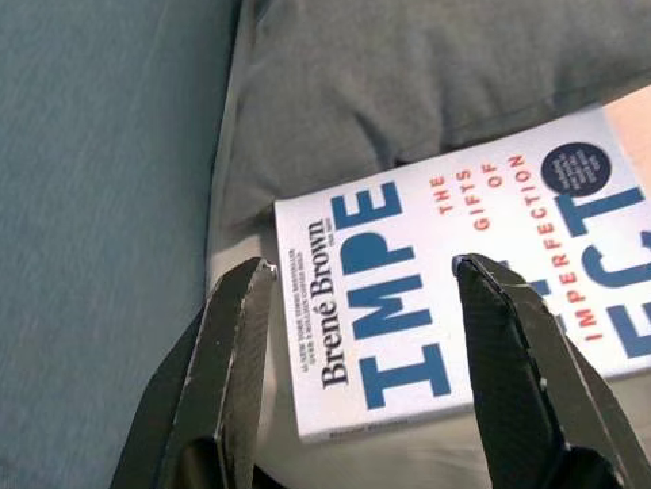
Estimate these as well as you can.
(1) How far from the point at 552,111 is the point at 75,156 in centimeters? No need to be exact.
Solution: 24
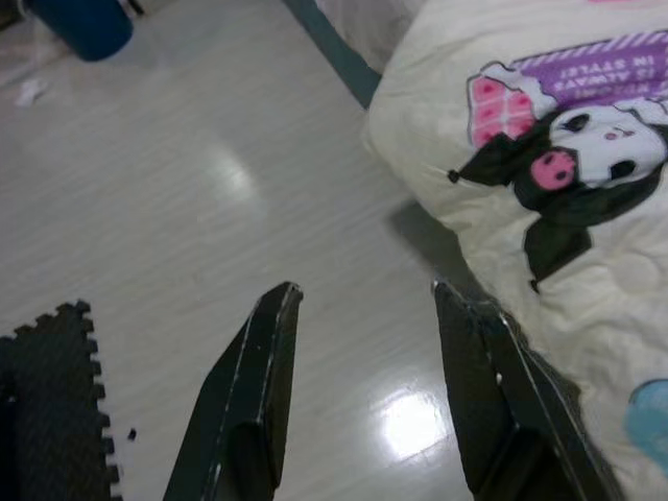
(2) How far from the point at 445,448 is the point at 414,188 in centimeters? No need to be exact.
Solution: 46
